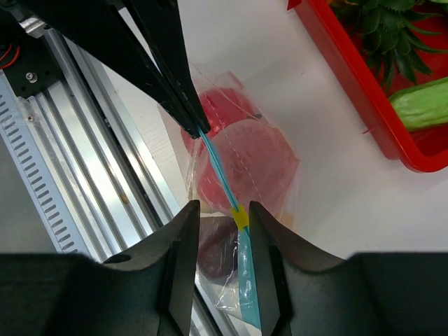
1. If the cucumber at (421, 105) were removed, would the number of items to the right of the gripper, from the camera's view, go down?
(1) no
(2) yes
2
2. If a robot wrongly reported which side of the red fruit at (260, 162) the cucumber is on, what did it report, left or right?
(1) right
(2) left
2
3. If a banner gradually covered the image from the bottom up, which of the cucumber or the red fruit at (260, 162) would be hidden first?
(1) the red fruit
(2) the cucumber
1
4. Suppose a leash fixed at the camera lets a toy go as far as the red fruit at (260, 162) at most. Could the toy get to the cucumber?
(1) yes
(2) no
2
5. Towing the red fruit at (260, 162) and the cucumber away from the lens together, is the cucumber the trailing one?
(1) yes
(2) no
2
